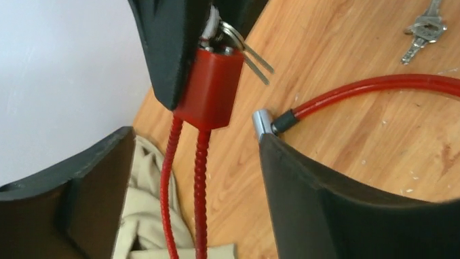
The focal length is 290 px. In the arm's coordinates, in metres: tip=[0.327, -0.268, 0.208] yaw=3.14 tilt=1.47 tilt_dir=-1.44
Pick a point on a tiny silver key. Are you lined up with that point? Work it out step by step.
Tiny silver key: at (427, 29)
Where the gripper would land if lowered vertically: (370, 193)
Offset right in the image ≈ 0.084 m
Offset up in the image ≈ 0.121 m
Image right, in the arm's axes = (cos(yaw), sin(yaw)) = (cos(3.14), sin(3.14)) = (-1.000, 0.002)
Image up, in the arm's axes = (-sin(yaw), cos(yaw)) = (-0.002, -1.000)
Move = offset right × image right + offset up × image up = 0.084 × (-1.000, 0.002) + 0.121 × (-0.002, -1.000) = (-0.084, -0.121) m
New position = tip + move = (0.327, -0.268) + (-0.084, -0.121) = (0.243, -0.389) m
Length of the move = √((-0.084)² + (-0.121)²) = 0.147 m
Lined up (within 0.02 m)? 0.147 ≥ 0.02, so no
